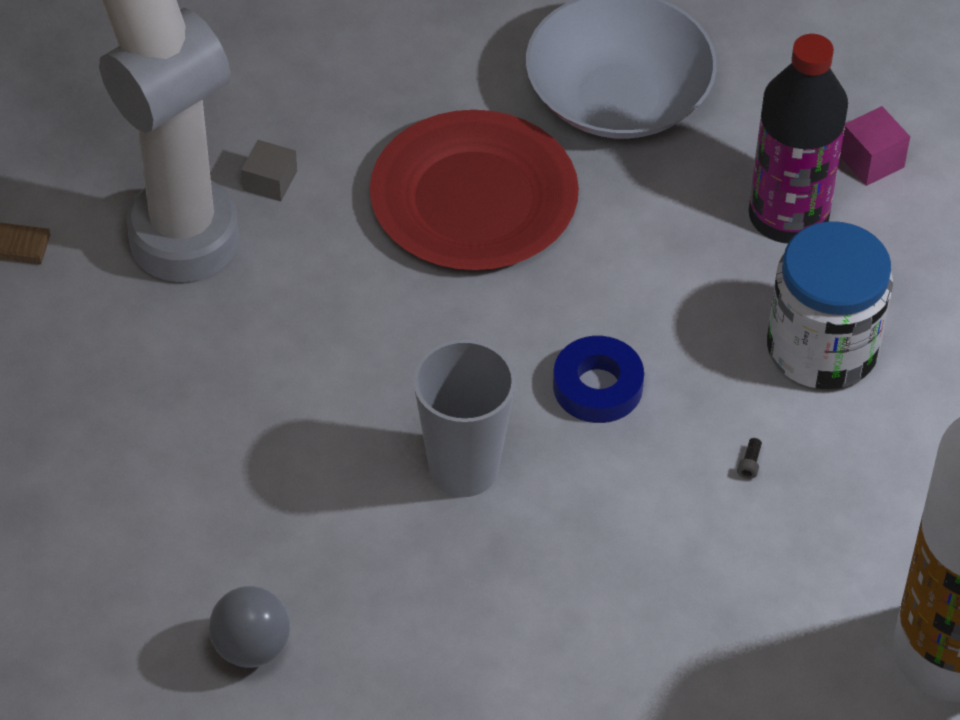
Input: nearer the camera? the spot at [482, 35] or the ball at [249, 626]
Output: The ball at [249, 626].
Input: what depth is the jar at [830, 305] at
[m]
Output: It's 2.10 meters away.
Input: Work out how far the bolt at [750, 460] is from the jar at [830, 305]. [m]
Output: approx 0.13 meters
